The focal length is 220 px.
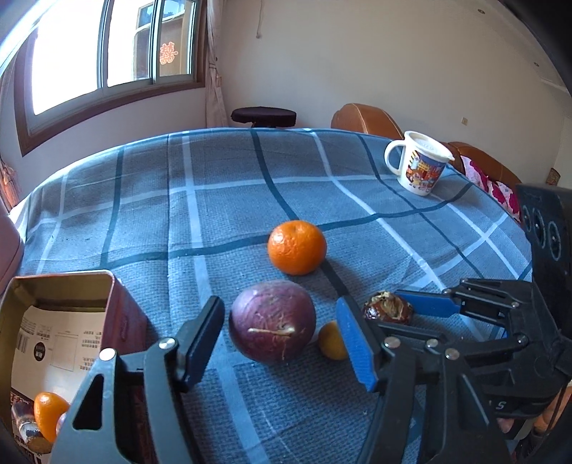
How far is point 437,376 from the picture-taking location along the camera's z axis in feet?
0.188

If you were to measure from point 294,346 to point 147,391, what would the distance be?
0.072 metres

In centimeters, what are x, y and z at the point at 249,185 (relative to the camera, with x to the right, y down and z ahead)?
(-3.9, -7.6, 27.4)

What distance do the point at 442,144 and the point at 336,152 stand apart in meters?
2.443

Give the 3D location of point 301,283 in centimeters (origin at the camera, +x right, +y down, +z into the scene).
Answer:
(1.8, 3.2, 17.4)

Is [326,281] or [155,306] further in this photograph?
[326,281]

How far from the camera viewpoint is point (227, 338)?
0.133 metres

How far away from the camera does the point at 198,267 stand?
176 mm

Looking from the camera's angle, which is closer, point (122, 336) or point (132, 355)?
point (132, 355)

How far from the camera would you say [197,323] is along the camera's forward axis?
8.8 centimetres

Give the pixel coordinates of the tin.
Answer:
(53, 314)

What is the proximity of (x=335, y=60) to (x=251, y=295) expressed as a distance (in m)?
2.461

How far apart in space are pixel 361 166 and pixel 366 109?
1159mm

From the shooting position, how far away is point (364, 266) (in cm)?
19.6

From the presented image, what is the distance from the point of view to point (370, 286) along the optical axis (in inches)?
7.03

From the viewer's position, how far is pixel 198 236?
8.07 inches

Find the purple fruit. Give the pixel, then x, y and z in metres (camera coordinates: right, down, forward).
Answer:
(272,326), at (-0.003, 0.039, 0.099)

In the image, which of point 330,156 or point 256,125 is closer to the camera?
point 330,156

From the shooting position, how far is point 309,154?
1.062 feet
